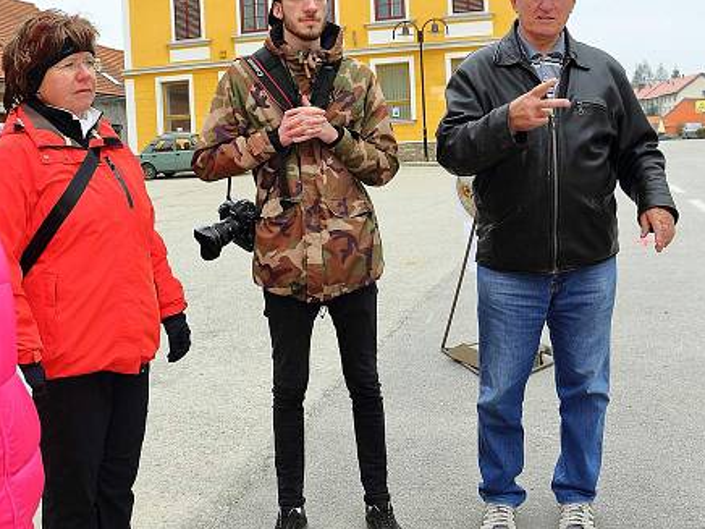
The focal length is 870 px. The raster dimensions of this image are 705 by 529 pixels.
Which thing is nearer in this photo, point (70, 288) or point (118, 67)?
point (70, 288)

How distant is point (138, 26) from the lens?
131 ft

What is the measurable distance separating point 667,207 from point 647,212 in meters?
0.08

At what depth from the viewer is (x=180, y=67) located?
129ft

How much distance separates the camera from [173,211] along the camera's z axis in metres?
18.3

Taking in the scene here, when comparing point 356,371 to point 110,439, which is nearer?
point 110,439

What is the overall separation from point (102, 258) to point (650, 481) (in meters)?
2.84

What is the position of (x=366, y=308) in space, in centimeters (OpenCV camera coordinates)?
(5, 18, 352)

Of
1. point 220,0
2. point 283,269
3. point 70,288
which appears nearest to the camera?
point 70,288

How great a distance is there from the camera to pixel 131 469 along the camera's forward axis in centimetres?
296

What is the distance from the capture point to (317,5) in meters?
3.32

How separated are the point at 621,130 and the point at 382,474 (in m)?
1.74

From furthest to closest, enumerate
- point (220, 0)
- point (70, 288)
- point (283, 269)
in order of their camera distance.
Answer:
point (220, 0) > point (283, 269) > point (70, 288)

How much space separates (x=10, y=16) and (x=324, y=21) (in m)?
36.9

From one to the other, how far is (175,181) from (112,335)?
2812 cm

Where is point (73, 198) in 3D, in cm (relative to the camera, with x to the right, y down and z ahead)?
(-88, -21, 268)

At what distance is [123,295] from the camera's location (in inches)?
110

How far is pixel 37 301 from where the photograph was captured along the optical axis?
2.68 m

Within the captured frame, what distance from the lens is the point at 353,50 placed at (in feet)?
120

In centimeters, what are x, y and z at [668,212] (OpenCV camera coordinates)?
(127, -21, 357)

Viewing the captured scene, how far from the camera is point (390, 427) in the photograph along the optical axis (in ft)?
16.4

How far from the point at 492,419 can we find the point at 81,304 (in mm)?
1830

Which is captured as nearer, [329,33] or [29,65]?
[29,65]
